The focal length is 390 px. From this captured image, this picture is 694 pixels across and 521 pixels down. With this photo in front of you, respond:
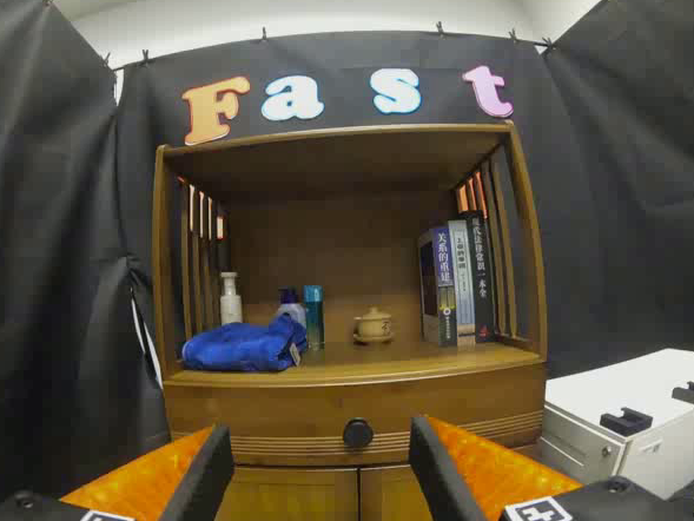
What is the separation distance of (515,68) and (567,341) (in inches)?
53.77

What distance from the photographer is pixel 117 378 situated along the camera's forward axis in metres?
1.124

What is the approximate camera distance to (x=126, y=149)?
4.440 ft

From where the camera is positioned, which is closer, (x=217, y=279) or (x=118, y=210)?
(x=217, y=279)

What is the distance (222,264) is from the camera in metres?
0.860

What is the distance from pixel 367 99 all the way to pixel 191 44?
0.924 meters

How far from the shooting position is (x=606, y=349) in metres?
1.225

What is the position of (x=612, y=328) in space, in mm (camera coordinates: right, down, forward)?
(1047, 289, 1233)

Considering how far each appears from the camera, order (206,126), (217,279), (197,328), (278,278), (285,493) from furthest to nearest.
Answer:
(206,126) → (278,278) → (217,279) → (197,328) → (285,493)

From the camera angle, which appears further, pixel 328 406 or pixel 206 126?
pixel 206 126

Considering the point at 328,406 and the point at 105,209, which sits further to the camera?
the point at 105,209

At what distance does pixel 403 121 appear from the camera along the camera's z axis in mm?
1411

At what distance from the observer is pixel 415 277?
0.918 metres

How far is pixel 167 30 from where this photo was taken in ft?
4.815

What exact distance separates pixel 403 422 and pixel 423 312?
402 millimetres

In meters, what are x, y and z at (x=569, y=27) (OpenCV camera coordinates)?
(1.234, -1.439, 1.432)

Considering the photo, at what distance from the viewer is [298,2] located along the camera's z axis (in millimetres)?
1526

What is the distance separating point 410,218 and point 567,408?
610mm

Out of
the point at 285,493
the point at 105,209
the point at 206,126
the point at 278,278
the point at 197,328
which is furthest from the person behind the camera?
the point at 206,126

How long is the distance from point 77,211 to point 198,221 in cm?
71.2

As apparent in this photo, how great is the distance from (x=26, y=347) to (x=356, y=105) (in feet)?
4.847

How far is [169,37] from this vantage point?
1460 mm

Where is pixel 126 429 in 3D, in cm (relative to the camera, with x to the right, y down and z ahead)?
(-77.5, 69.2, 108.7)
